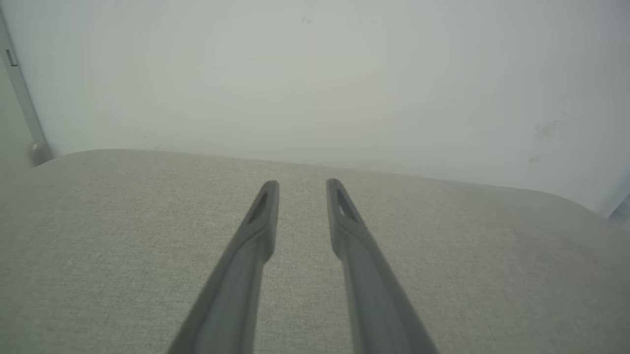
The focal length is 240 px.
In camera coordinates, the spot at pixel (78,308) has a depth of 6.9 inches.
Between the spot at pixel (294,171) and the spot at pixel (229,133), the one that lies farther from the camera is the spot at pixel (229,133).
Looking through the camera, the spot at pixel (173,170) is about 14.9 inches away.
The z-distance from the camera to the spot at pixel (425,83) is 23.5 inches.
